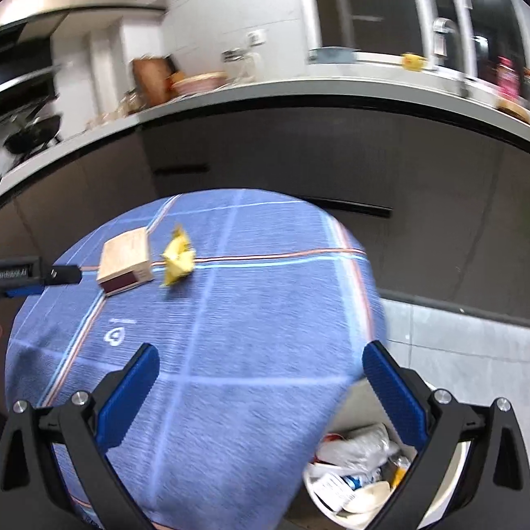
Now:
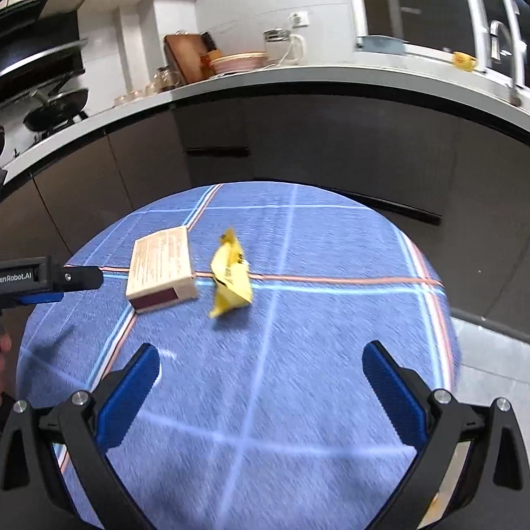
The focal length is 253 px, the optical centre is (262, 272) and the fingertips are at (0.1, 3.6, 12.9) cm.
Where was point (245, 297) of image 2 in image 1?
[189, 271]
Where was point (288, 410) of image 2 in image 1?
[219, 350]
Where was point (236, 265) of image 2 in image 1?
[184, 253]
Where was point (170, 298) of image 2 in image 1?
[132, 281]
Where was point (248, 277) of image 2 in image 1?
[193, 261]
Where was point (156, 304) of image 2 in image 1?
[121, 287]
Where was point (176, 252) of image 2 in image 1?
[136, 246]
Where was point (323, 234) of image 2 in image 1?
[260, 224]
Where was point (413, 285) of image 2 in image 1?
[331, 254]
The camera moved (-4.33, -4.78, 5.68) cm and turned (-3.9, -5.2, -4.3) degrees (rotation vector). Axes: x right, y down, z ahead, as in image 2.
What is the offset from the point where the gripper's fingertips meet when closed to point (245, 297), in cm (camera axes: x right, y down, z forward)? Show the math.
In image 1: (189, 271)
Lens distortion: small
Without the rotation = (189, 271) rotated by (3.9, 5.2, 4.3) degrees = (214, 249)
Shift in y = 249 - 297 = -48 px
Pixels from centre = 249 - 272 = -23 px
Depth = (focal length × move down - pixels from centre × move ahead) / shift = (253 × (-4.78) - (-23) × 5.68) / (-48) = (-1209.34 - (-130.64)) / (-48) = -1078.7 / (-48) = 22.5 cm
Right of the camera = (x - centre x) × depth / focal length = (245 - 262) × 22.5 / 253 = -1.5 cm
Down from the camera = (y - centre y) × depth / focal length = (297 - 272) × 22.5 / 253 = 2.2 cm
From the fingertips = (right, down, depth) - fingertips = (-1.5, 2.2, 22.5) - (0.1, 3.6, 12.9) = (-1.6, -1.4, 9.6) cm
Between the fingers? no
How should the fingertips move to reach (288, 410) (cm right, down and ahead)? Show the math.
In image 1: (219, 350)
Lens distortion: too large to triangulate
Estimated depth ≈ 16.5 cm
Right of the camera ≈ 1.9 cm
Down from the camera ≈ 10.1 cm
From the fingertips = (right, down, depth) - fingertips = (1.9, 10.1, 16.5) - (0.1, 3.6, 12.9) = (1.8, 6.5, 3.6) cm
Between the fingers? no
